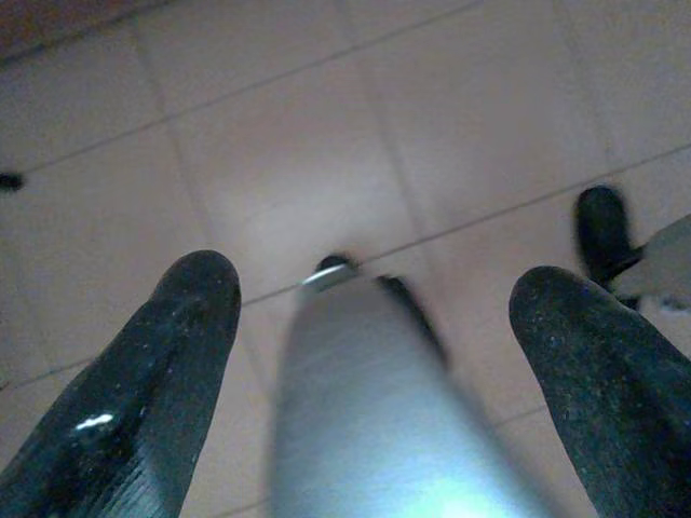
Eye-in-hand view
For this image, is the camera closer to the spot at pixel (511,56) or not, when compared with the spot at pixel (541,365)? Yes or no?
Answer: No
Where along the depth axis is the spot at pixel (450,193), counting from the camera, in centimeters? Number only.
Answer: 63.5
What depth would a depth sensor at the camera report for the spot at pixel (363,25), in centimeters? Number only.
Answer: 62.0
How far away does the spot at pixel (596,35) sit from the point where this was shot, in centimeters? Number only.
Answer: 60.9
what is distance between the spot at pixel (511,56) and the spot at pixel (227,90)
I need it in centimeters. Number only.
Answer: 40.8
